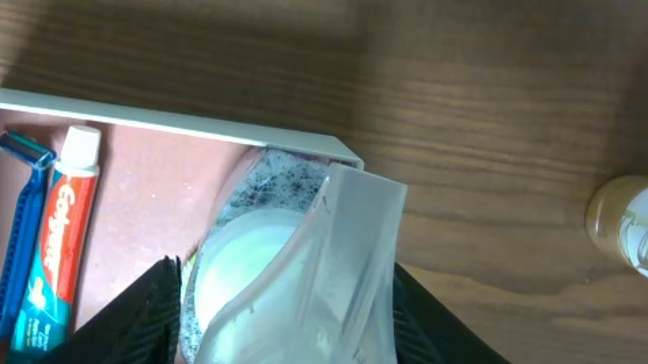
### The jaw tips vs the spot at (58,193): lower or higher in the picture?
In the picture, the jaw tips appear lower than the spot at (58,193).

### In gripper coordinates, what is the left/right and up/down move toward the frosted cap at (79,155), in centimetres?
The gripper should go 10.1cm left and 3.2cm down.

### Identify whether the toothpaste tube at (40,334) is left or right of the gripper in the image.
Left.

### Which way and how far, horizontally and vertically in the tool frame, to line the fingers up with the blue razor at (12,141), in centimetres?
You'd move 14.0cm left and 2.9cm down.

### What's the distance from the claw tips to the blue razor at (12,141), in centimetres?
Something like 19.8cm.

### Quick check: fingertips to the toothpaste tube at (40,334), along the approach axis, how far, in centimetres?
I'd say 9.9cm.

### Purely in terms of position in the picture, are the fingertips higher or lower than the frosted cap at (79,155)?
In the picture, the fingertips appear lower than the frosted cap at (79,155).

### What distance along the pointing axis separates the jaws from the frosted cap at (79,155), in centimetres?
Still 12.7cm.

